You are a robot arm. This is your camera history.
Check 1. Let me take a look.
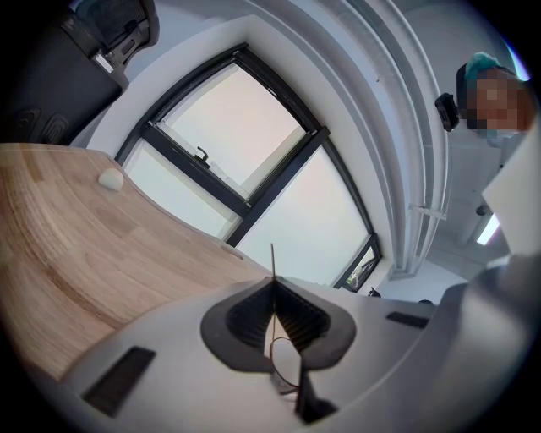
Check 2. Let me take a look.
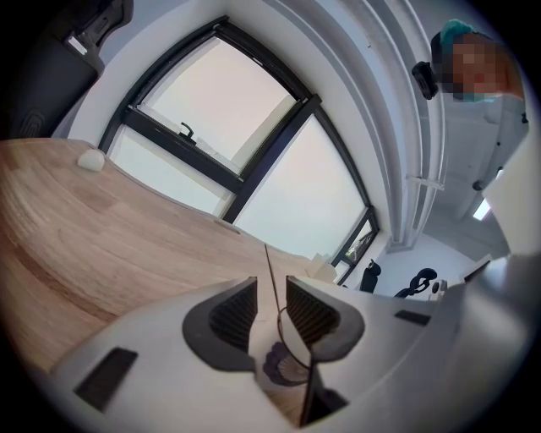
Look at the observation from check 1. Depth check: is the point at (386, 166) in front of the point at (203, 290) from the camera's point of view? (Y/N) N
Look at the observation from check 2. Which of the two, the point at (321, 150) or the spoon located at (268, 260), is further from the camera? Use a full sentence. Between the point at (321, 150) and the spoon located at (268, 260), the greater distance from the camera belongs to the point at (321, 150).
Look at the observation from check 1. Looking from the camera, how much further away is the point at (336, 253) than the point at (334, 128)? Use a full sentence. The camera's distance to the point at (336, 253) is greater than its distance to the point at (334, 128) by 0.597 m.
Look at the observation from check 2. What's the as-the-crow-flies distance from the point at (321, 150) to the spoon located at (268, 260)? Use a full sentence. distance from the point at (321, 150) to the spoon located at (268, 260) is roughly 0.998 m
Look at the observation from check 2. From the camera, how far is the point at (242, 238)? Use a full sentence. The range from the camera to the point at (242, 238) is 0.475 m.
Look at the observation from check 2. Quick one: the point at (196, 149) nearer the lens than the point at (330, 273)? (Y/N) N
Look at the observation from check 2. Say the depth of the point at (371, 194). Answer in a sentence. The distance from the camera to the point at (371, 194) comes out to 1.364 m.
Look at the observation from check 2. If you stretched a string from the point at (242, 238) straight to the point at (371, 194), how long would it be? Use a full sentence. In the real scene, the point at (242, 238) and the point at (371, 194) are separated by 1.675 m, point to point.
